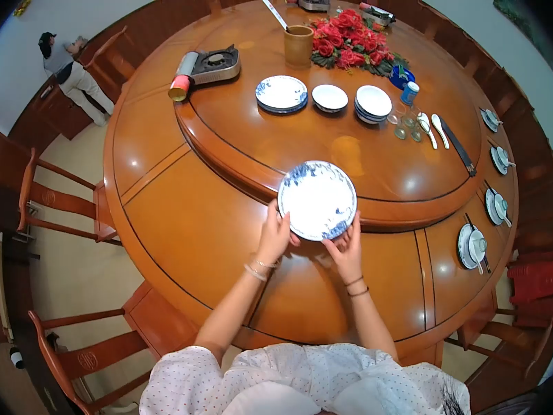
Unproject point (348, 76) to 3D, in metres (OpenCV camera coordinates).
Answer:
(0.283, -0.508, 0.676)

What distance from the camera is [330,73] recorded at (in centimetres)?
68.7

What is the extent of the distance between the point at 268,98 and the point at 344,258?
19.86 inches

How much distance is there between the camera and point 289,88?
604mm

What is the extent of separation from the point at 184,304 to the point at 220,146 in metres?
0.477

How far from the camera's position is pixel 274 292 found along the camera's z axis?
52.2 centimetres

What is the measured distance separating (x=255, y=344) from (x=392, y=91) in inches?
38.40

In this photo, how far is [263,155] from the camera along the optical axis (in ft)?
1.847

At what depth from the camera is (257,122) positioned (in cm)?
60.7

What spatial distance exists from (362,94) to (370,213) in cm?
35.1

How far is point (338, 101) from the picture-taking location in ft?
1.859

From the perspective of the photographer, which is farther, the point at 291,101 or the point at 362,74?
the point at 362,74

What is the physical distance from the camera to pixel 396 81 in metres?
0.630

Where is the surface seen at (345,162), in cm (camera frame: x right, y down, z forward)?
(18.7, -12.1, 54.5)

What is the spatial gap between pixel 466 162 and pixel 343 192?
600 millimetres

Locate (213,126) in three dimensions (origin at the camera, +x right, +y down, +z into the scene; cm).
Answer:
(-20.2, -25.9, 62.5)

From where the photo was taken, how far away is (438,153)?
554mm

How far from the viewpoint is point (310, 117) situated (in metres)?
0.603

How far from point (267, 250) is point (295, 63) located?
68.6 centimetres
